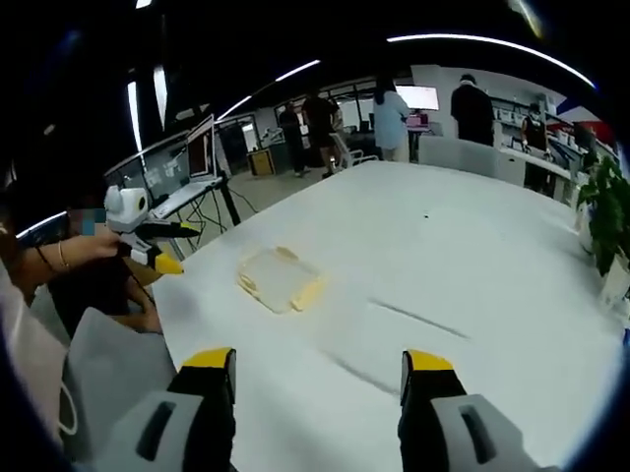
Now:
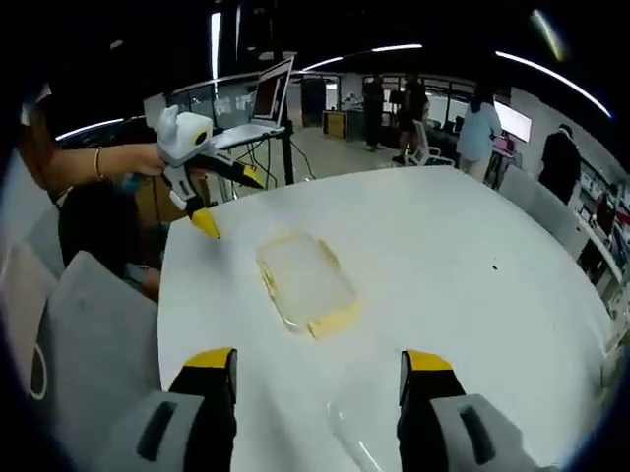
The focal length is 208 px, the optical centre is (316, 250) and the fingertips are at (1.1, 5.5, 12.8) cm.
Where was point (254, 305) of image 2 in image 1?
[244, 310]
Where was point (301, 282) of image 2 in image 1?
[275, 280]
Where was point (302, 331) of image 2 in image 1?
[287, 310]
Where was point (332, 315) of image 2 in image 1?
[305, 291]
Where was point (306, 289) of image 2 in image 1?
[280, 283]
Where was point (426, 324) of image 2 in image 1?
[382, 275]
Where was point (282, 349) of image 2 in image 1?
[277, 328]
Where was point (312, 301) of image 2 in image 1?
[287, 288]
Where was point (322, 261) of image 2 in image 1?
[284, 261]
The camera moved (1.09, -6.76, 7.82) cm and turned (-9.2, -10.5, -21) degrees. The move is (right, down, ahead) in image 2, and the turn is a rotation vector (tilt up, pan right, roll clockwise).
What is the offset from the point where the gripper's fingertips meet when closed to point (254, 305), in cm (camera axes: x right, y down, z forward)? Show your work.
Same point in image 1: (244, 310)
Lens distortion: small
Corrected for the turn = (244, 310) rotated by (9.2, 10.5, 21) degrees = (276, 253)
Shift in y = 253 - 305 = -52 px
Pixels from centre = 253 - 250 = 3 px
Depth = (focal length × move down - pixels from centre × move ahead) / shift = (208 × (-6.76) - 3 × 7.82) / (-52) = (-1406.08 - 23.46) / (-52) = -1429.54 / (-52) = 27.5 cm
Right of the camera ≈ -8.7 cm
Down from the camera ≈ 7.6 cm
Offset = (right, down, depth) - fingertips = (-8.7, 7.6, 27.5) - (1.1, 5.5, 12.8) = (-9.8, 2.1, 14.7) cm
Would closing now pinch that exact spot? no
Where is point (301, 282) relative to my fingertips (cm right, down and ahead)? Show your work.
Same point in image 1: (275, 280)
Lens distortion: small
Corrected for the turn = (275, 280) rotated by (9.2, 10.5, 21) degrees = (311, 237)
Shift in y = 237 - 282 = -45 px
Pixels from centre = 237 - 250 = -13 px
Depth = (focal length × move down - pixels from centre × move ahead) / shift = (208 × (-6.76) - (-13) × 7.82) / (-45) = (-1406.08 - (-101.66)) / (-45) = -1304.42 / (-45) = 29.0 cm
Right of the camera = (x - centre x) × depth / focal length = (301 - 316) × 29.0 / 208 = -2.1 cm
Down from the camera = (y - centre y) × depth / focal length = (282 - 250) × 29.0 / 208 = 4.5 cm
Offset = (right, down, depth) - fingertips = (-2.1, 4.5, 29.0) - (1.1, 5.5, 12.8) = (-3.2, -1.0, 16.2) cm
Would closing now pinch that exact spot? no
